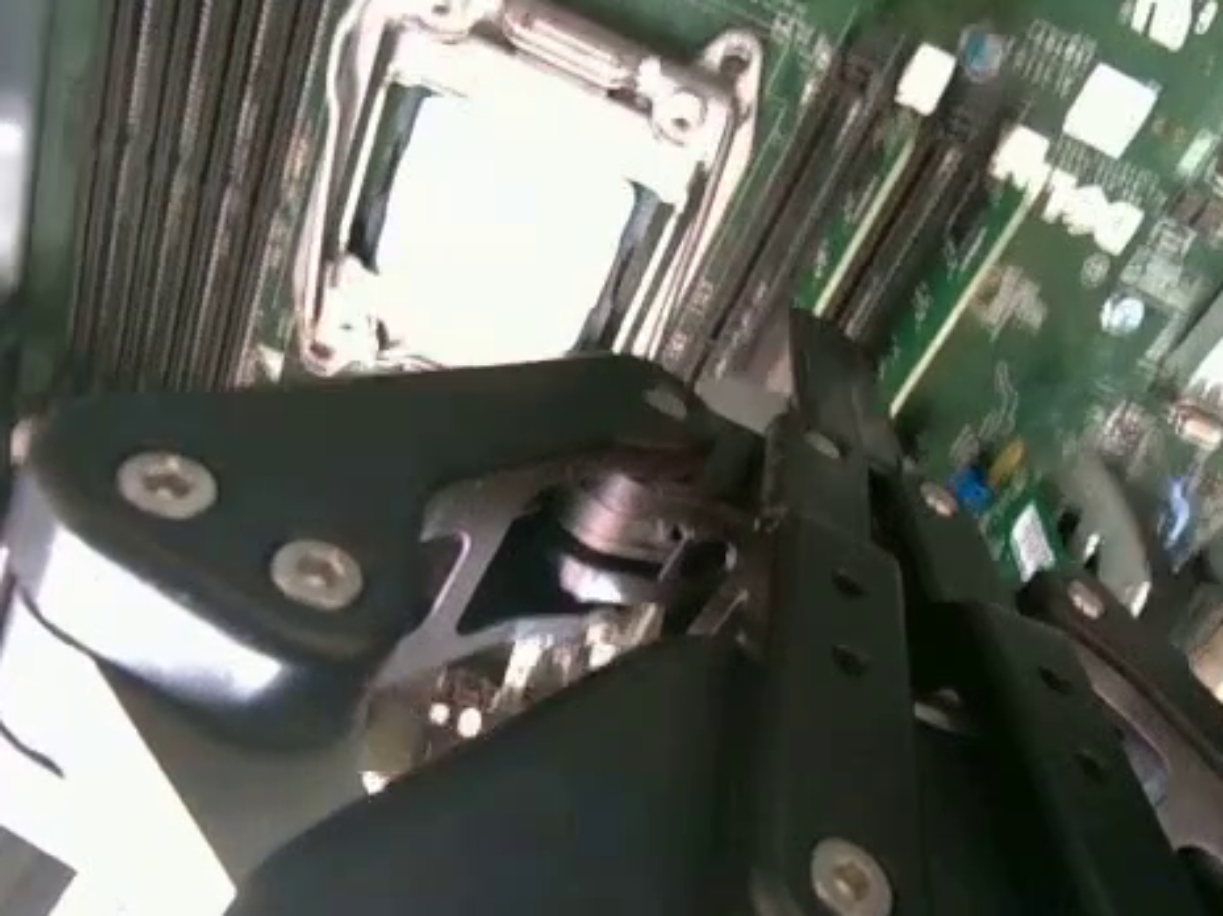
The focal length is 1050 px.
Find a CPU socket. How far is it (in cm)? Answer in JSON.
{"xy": [527, 177], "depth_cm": 20.0}
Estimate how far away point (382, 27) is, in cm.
19.0
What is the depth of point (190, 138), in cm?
20.5
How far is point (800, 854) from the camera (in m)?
0.064
